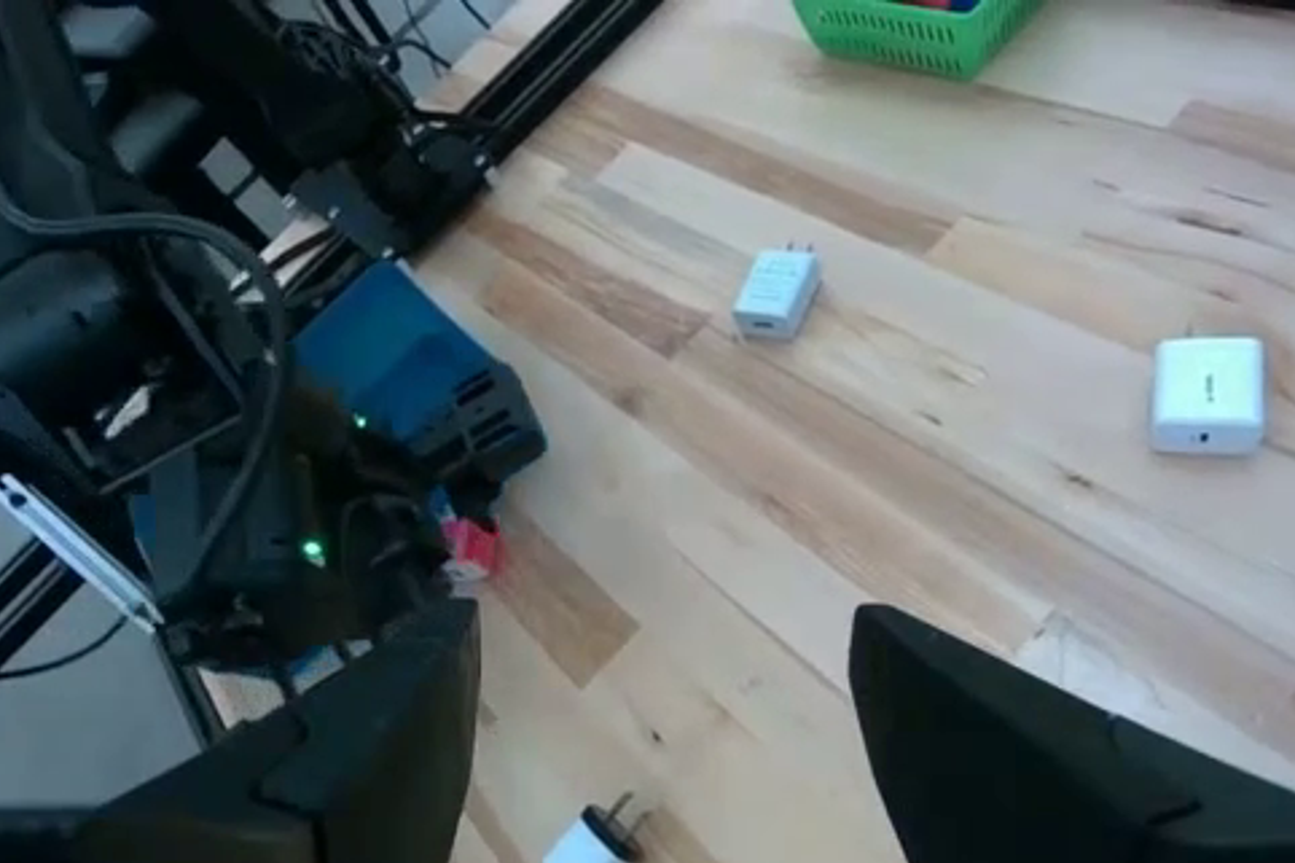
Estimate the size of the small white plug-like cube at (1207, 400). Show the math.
True size ~ 5.0 cm
Opposite edges: (1207, 340), (1207, 453)
Size in the image = 453 - 340 = 113 px
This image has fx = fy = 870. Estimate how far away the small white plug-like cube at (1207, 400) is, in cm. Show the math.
Distance from the camera = focal length * true size / size in the image = 870 * 5.0 / 113 = 38.5 cm
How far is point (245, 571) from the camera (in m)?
0.29
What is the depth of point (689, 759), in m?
0.42
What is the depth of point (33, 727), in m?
2.05
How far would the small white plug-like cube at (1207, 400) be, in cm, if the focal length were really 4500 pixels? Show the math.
Distance from the camera = focal length * true size / size in the image = 4500 * 5.0 / 113 = 199.1 cm
